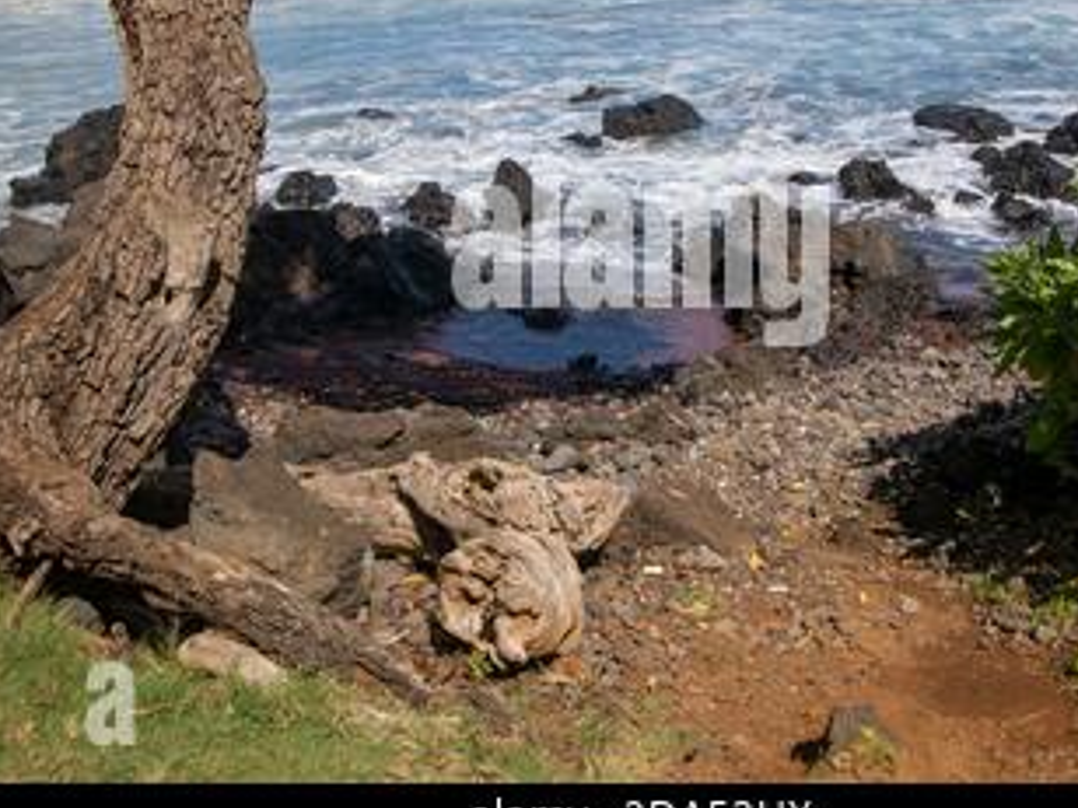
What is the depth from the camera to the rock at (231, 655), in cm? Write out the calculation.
Edges: (177, 645), (286, 680)
Physical span across the line of sight: about 35.8 cm
Span in the image = sqrt((286 - 177)^2 + (680 - 645)^2) = 114 px
Focal length: about 1550 px
Distance = focal length * physical span / span in the image = 1550 * 35.8 / 114 = 486.8 cm
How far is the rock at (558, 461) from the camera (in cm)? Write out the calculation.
Edges: (539, 462), (585, 462)
Physical span across the line of sight: about 22.0 cm
Span in the image = 585 - 539 = 46 px
Distance = focal length * physical span / span in the image = 1550 * 22.0 / 46 = 741.3 cm
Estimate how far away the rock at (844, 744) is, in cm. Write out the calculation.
Edges: (791, 752), (897, 752)
Physical span across the line of sight: about 32.1 cm
Span in the image = 897 - 791 = 106 px
Distance = focal length * physical span / span in the image = 1550 * 32.1 / 106 = 469.4 cm
